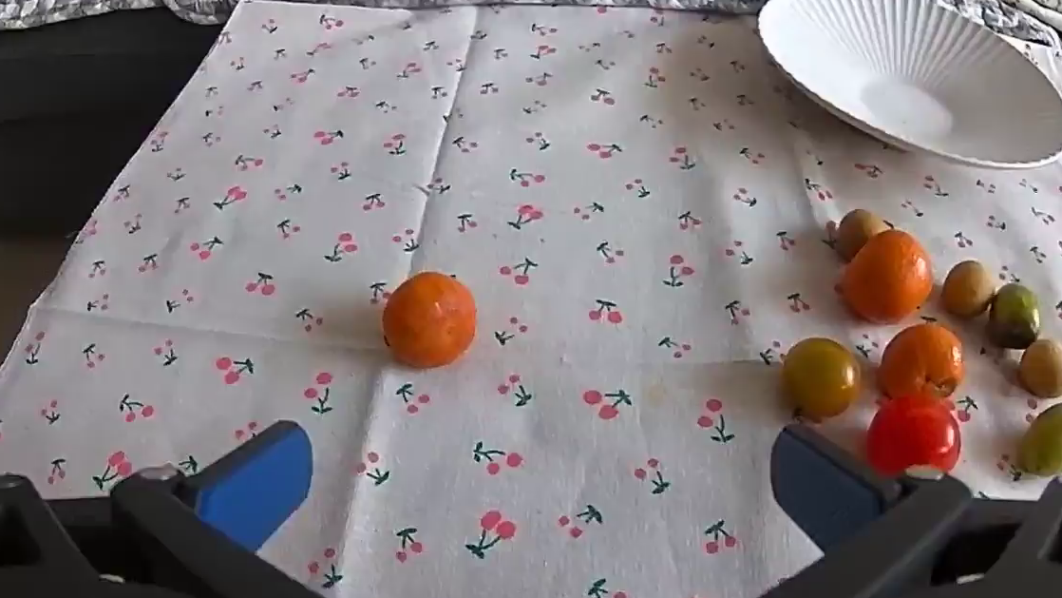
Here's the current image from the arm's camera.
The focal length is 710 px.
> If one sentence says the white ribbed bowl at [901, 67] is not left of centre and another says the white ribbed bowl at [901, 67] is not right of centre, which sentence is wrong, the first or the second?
the second
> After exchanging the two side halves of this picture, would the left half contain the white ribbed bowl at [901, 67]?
yes
